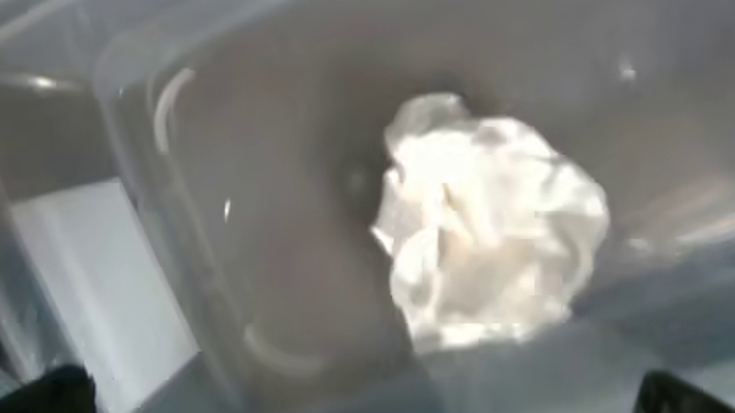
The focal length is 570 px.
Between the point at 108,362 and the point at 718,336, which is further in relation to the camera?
the point at 718,336

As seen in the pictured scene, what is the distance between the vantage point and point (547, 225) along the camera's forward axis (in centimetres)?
21.0

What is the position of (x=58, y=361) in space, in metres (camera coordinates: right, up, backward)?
(-0.098, -0.049, -0.180)

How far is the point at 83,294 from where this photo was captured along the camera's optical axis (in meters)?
0.194

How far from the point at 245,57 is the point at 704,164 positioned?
202 mm

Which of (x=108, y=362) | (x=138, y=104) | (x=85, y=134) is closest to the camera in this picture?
(x=108, y=362)

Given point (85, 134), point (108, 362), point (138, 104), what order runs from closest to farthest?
1. point (108, 362)
2. point (85, 134)
3. point (138, 104)

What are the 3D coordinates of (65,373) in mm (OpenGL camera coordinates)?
(-47, -26, -89)

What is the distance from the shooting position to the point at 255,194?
0.858 ft

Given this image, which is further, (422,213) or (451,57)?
(451,57)

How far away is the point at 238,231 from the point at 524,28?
0.509ft

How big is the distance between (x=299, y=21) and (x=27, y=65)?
10.8 centimetres

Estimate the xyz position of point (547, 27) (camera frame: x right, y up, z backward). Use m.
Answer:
(0.075, 0.075, -0.237)

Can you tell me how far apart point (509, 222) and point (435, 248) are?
3.0 cm

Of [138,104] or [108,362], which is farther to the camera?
[138,104]

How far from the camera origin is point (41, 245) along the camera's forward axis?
0.602ft

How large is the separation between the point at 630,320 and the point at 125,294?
0.690ft

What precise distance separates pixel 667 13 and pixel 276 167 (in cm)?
17.7

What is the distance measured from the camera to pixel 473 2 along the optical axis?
0.239 m

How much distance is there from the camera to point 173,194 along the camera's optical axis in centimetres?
26.3

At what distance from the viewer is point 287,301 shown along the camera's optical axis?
0.268 meters

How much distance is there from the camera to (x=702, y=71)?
0.233 metres

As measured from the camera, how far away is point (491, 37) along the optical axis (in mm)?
240
